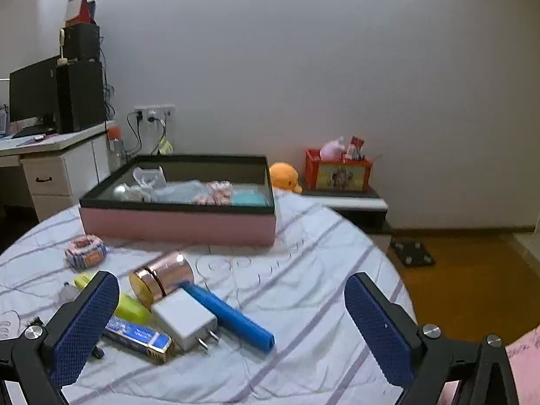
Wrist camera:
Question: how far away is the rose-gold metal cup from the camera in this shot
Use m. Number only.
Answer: 0.241

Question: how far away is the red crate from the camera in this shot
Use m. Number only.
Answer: 1.255

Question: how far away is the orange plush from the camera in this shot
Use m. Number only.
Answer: 1.197

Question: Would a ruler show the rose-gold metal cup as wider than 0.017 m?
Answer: Yes

